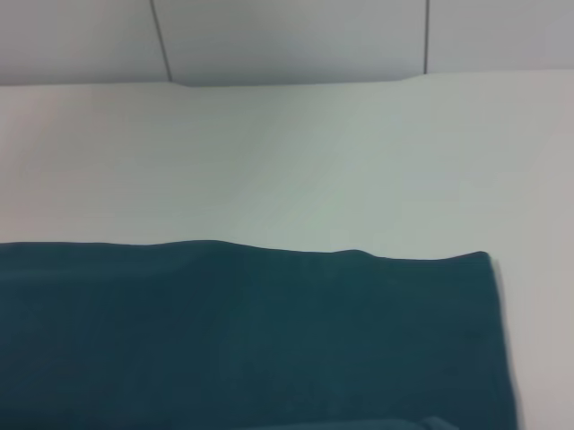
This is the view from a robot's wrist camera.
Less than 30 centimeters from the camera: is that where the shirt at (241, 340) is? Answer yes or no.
No
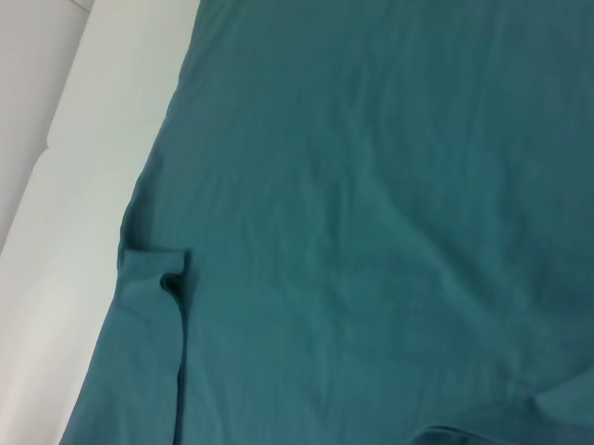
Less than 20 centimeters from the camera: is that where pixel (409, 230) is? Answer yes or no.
No
